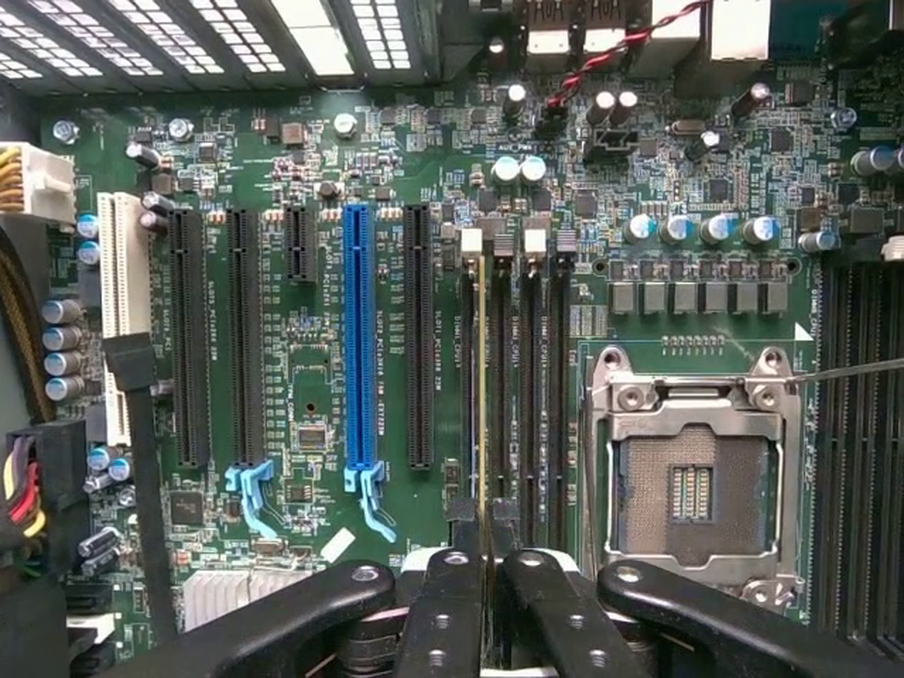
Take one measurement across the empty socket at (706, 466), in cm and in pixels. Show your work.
Real size ≈ 7.2 cm
Endpoints: (590, 465), (798, 467)
Apparent size = sqrt((798 - 590)^2 + (467 - 465)^2) = 208 px
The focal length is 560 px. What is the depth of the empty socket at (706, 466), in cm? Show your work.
Distance = focal length * real size / apparent size = 560 * 7.2 / 208 = 19.4 cm
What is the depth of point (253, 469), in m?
0.192
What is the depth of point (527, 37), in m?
0.175
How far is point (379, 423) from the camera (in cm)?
19.9
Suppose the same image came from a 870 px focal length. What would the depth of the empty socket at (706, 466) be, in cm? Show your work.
Distance = focal length * real size / apparent size = 870 * 7.2 / 208 = 30.1 cm
